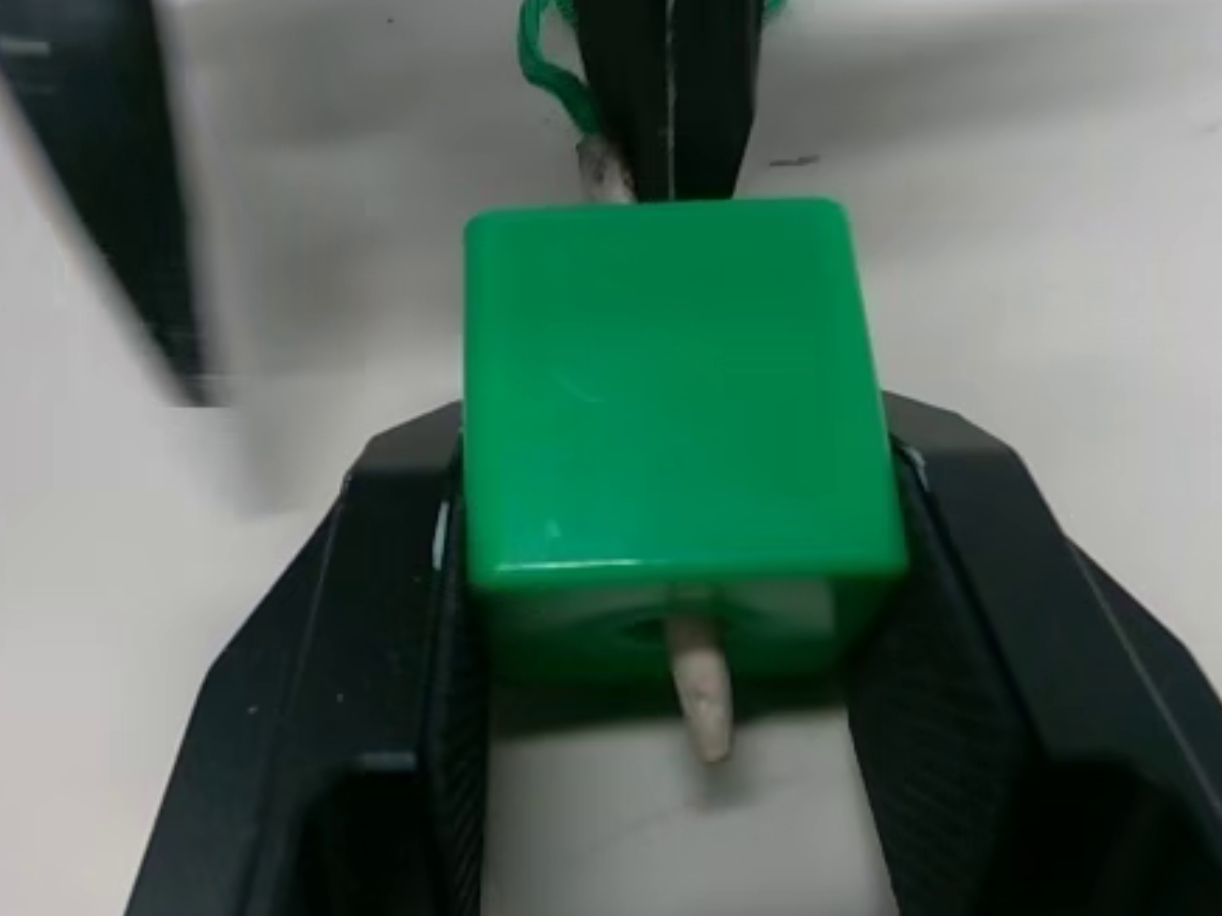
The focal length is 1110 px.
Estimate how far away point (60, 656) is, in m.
0.095
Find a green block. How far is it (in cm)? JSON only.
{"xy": [672, 397], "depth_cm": 7.3}
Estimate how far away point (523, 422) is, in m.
0.073
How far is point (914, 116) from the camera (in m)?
0.124
